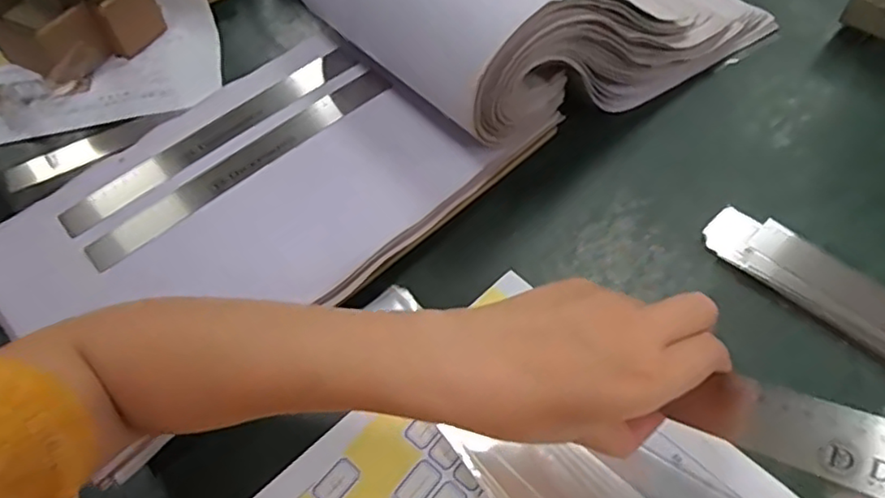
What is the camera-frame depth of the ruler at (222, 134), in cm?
56.0
